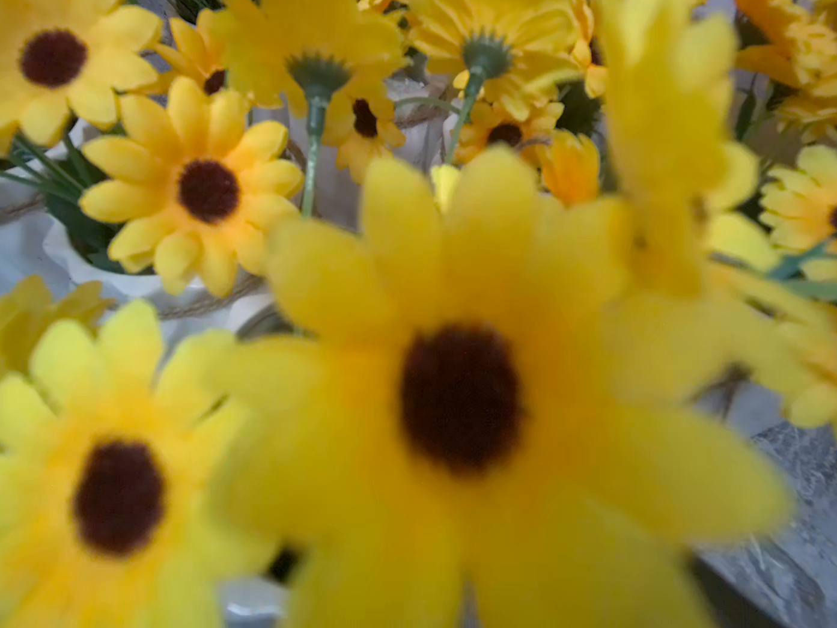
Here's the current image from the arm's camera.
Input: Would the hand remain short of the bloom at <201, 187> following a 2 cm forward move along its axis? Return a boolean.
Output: True
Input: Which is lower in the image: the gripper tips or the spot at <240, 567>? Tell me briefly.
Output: The spot at <240, 567> is lower in the image.
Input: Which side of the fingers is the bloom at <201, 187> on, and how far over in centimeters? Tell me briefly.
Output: For the bloom at <201, 187>: 4.4 cm left.
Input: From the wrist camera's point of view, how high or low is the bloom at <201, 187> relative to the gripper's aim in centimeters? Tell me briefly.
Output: Estimate: 6.0 cm up.
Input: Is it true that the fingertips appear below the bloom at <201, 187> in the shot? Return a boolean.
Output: True.
